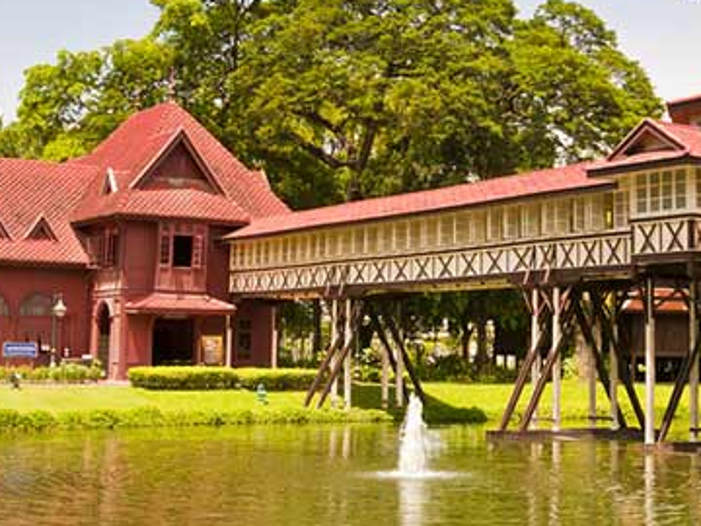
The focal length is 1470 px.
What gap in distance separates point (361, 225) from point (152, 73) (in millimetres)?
21940

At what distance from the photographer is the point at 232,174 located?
55.7m

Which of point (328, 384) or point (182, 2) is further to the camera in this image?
point (182, 2)

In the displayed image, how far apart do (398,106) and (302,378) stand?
480 inches

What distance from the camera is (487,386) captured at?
165 ft

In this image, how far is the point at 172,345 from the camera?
5638cm

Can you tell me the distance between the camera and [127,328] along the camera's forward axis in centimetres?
5176

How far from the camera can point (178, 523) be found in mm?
20063

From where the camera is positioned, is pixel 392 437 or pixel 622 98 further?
pixel 622 98

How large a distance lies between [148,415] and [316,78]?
808 inches

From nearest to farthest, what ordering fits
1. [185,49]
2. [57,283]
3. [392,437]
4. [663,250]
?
1. [663,250]
2. [392,437]
3. [57,283]
4. [185,49]

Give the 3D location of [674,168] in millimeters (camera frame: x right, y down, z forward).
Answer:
(6982, -2030, 31141)

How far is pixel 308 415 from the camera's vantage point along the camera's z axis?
42.8m

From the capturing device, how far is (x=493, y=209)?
127ft

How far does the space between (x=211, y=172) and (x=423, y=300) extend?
34.9 feet

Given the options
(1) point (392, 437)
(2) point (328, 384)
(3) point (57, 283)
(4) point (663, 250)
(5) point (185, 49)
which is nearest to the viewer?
(4) point (663, 250)

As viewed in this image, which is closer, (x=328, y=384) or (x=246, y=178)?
(x=328, y=384)

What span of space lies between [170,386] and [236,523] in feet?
86.6

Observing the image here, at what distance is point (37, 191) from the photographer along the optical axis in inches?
2181

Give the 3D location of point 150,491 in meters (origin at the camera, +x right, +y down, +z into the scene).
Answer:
(-3.17, 3.65, 24.01)

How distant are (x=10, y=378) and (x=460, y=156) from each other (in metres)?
20.5

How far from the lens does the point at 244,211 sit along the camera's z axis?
177 feet

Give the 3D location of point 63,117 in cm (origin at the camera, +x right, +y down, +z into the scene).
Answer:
(-1267, -645, 6624)
